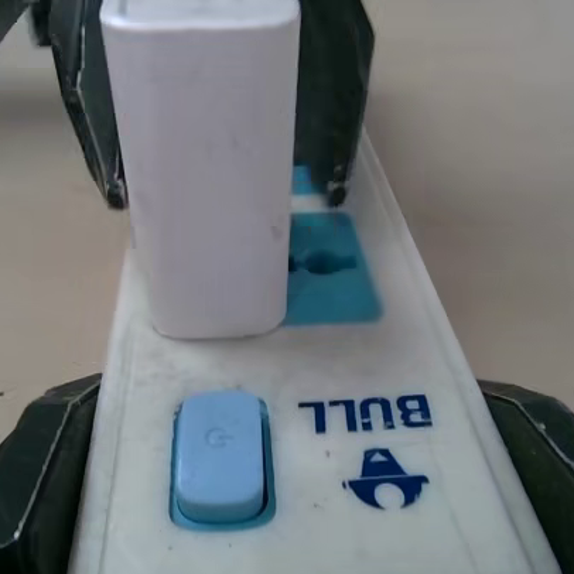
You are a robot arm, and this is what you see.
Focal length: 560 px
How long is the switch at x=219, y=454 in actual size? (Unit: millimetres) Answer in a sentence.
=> From one end to the other, the switch at x=219, y=454 is roughly 18mm.
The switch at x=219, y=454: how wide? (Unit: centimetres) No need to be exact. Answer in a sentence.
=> The physical width of the switch at x=219, y=454 comes out to 1cm.
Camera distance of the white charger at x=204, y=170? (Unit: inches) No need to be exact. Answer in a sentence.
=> The distance between the lens and the white charger at x=204, y=170 is 3in.
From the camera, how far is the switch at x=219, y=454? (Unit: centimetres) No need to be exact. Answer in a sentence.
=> The switch at x=219, y=454 has a depth from the camera of 7cm.
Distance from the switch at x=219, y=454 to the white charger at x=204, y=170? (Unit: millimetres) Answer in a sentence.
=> The Euclidean distance from the white charger at x=204, y=170 to the switch at x=219, y=454 measures 36mm.
